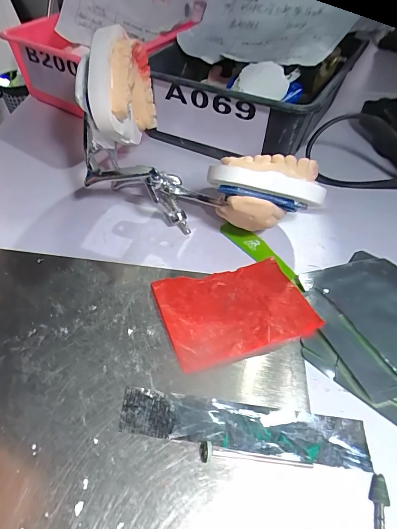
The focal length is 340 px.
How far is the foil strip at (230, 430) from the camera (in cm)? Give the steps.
Opposite edges: (120, 410), (367, 448)
True size ~ 11.6 cm
Size in pixels = sqrt((367 - 120)**2 + (448 - 410)**2) = 250 px
Distance from the camera = focal length * true size / size in pixels = 340 * 11.6 / 250 = 15.8 cm
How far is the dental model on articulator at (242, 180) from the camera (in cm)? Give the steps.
Opposite edges: (91, 42), (322, 203)
True size ~ 18.0 cm
Size in pixels = sqrt((322 - 91)**2 + (203 - 42)**2) = 282 px
Distance from the camera = focal length * true size / size in pixels = 340 * 18.0 / 282 = 21.7 cm
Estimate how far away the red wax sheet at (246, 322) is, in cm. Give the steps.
Opposite edges: (165, 329), (301, 293)
True size ~ 8.1 cm
Size in pixels = sqrt((301 - 165)**2 + (329 - 293)**2) = 141 px
Distance from the camera = focal length * true size / size in pixels = 340 * 8.1 / 141 = 19.5 cm
